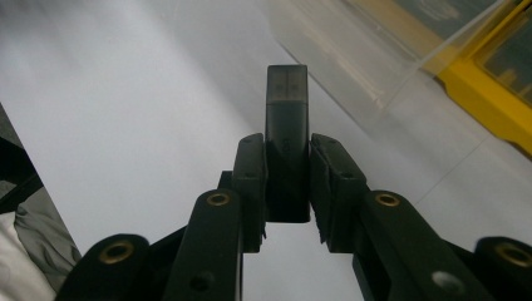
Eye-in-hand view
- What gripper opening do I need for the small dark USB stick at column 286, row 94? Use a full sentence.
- The physical width of the small dark USB stick at column 286, row 94 comes out to 1.4 centimetres.
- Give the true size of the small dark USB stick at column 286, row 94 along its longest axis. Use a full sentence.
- Tip to tip, the small dark USB stick at column 286, row 94 measures about 5.2 centimetres.
